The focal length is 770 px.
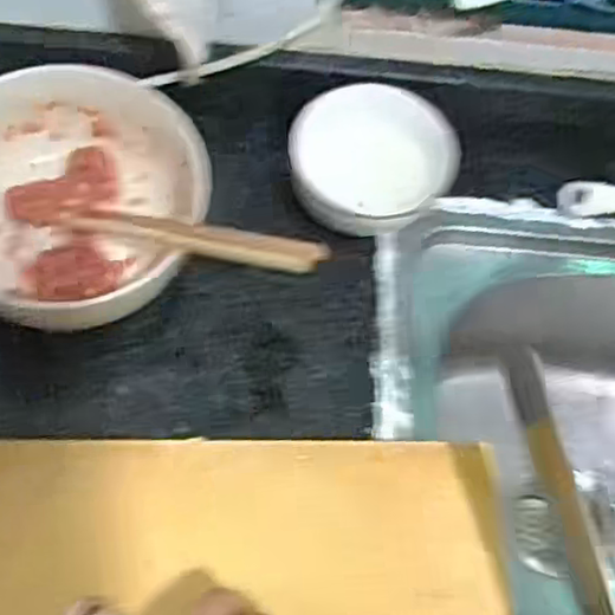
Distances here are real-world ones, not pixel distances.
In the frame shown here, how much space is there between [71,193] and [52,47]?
11.2 cm

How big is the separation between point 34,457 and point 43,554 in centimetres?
6.0

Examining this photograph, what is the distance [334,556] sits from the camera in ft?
1.610

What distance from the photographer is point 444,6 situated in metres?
0.569

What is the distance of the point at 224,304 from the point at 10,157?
7.39 inches

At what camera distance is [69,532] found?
44.4cm

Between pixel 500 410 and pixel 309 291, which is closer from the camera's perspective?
pixel 309 291

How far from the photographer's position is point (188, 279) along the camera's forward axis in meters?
0.562

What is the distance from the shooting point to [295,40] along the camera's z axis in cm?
58.0

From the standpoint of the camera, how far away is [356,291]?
57.3cm

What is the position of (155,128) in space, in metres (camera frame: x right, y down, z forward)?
(-0.107, -0.122, 0.544)

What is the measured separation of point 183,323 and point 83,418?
0.326 ft

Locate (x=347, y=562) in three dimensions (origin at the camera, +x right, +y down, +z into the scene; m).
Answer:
(0.025, 0.167, 0.491)

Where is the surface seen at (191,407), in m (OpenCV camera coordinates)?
(-0.081, 0.070, 0.522)

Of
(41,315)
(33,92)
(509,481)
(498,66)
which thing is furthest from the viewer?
(509,481)

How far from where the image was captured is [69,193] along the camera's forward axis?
0.555m

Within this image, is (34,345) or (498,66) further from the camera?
(498,66)

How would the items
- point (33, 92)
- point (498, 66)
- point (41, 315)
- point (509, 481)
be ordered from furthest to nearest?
point (509, 481) > point (498, 66) > point (33, 92) > point (41, 315)

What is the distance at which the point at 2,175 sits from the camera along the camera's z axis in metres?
0.552

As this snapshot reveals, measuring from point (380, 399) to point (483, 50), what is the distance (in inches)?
10.25

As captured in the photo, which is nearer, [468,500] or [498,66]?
[468,500]

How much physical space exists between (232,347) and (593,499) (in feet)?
1.270

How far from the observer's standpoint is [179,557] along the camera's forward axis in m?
0.458
